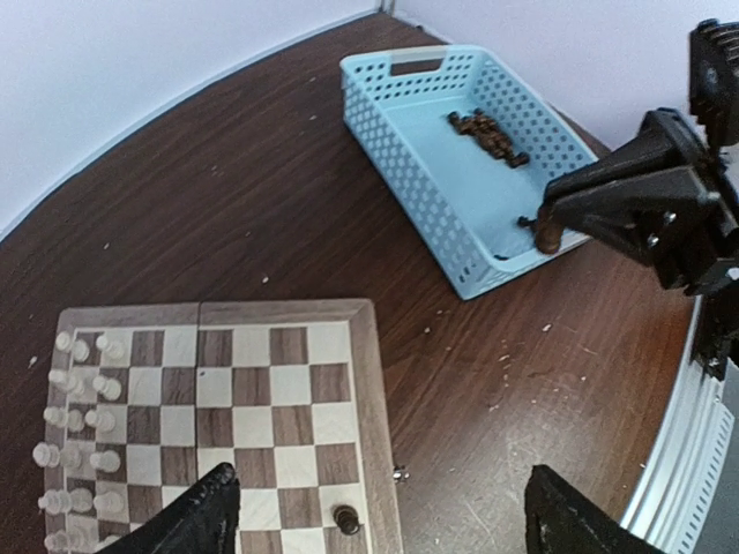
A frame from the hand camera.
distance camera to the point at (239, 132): 41.6 cm
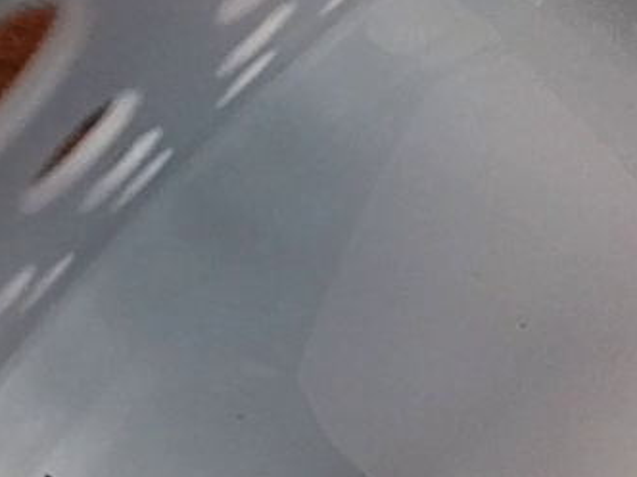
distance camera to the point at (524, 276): 9.6 cm
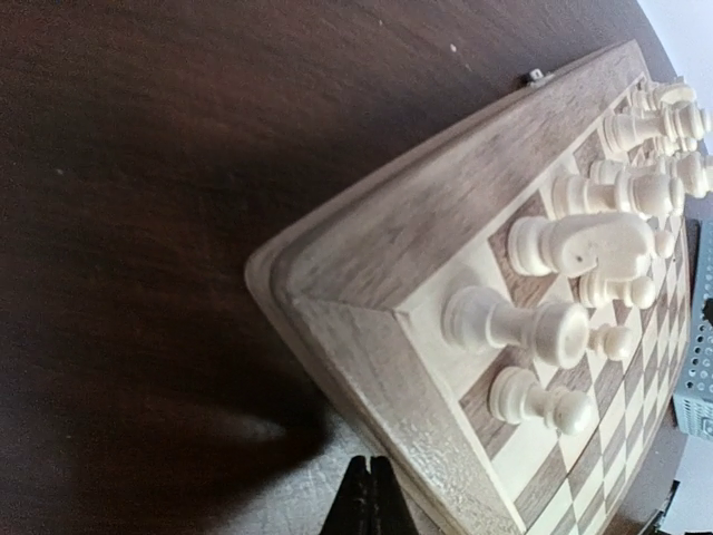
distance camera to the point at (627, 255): 7.2 cm
